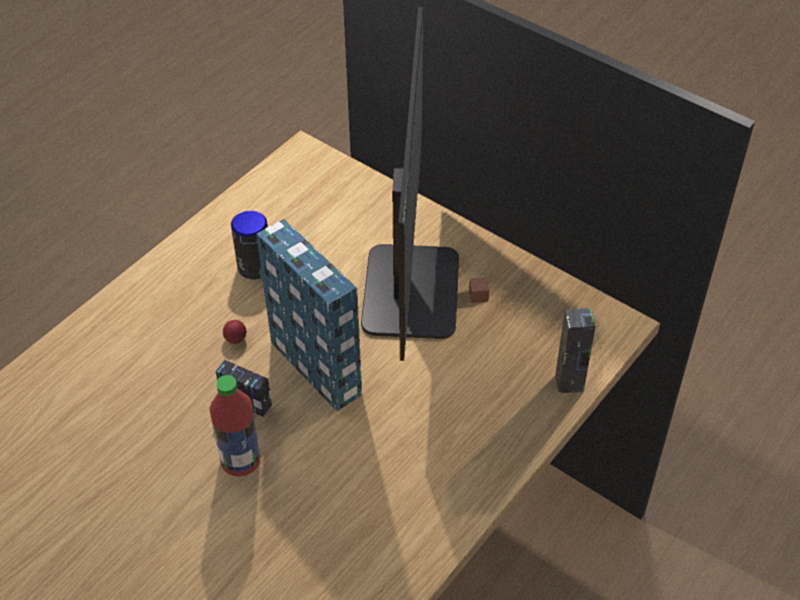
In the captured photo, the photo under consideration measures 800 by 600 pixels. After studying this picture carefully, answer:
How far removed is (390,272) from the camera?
2.254 metres

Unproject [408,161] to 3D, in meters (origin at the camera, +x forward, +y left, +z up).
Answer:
(1.819, -0.013, 0.207)

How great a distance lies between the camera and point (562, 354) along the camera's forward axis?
2021 millimetres

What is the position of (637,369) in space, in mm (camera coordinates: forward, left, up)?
(2583, -503, -147)

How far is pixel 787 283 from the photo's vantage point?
135.17 inches

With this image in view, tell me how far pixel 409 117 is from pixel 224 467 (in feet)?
2.082

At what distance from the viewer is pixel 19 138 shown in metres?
3.850

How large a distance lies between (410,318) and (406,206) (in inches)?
17.13

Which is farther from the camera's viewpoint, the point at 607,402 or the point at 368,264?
the point at 607,402

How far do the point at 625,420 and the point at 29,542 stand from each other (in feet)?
4.476

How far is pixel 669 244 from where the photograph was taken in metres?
2.288

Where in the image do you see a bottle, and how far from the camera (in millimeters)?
(234, 428), 1876 millimeters

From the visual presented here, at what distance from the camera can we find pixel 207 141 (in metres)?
3.837

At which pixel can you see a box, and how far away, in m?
[311,313], 1.927 m

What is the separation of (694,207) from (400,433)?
2.212 feet

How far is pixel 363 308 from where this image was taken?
7.208ft

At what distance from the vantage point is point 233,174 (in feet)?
12.261

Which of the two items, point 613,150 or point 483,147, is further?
point 483,147

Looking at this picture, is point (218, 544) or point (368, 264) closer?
point (218, 544)
